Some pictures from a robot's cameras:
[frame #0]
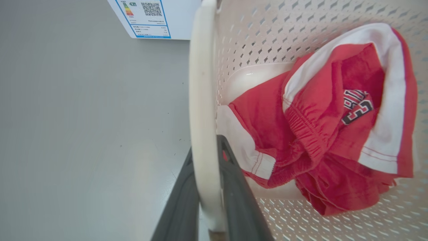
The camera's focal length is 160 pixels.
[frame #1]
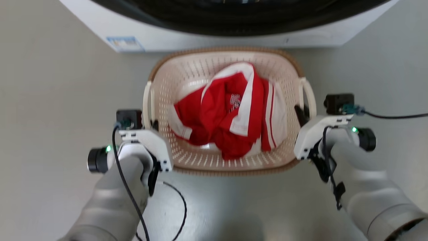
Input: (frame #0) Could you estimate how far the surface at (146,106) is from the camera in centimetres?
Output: 22.5 cm
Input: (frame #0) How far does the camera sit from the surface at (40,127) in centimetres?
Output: 21.5 cm
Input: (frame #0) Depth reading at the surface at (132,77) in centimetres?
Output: 22.7 cm
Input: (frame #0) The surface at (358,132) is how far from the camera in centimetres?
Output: 15.7 cm
